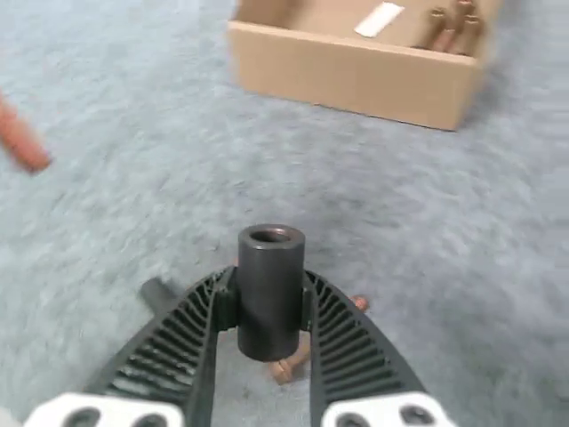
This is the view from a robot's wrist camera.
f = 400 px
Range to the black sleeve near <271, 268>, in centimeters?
11.8 centimeters

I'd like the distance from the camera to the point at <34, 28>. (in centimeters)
47.0 centimeters

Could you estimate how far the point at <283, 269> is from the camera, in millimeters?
118 millimeters

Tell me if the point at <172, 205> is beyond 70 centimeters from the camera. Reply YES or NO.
NO

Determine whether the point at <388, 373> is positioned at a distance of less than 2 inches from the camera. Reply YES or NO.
NO

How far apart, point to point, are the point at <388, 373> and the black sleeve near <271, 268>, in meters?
0.044 meters

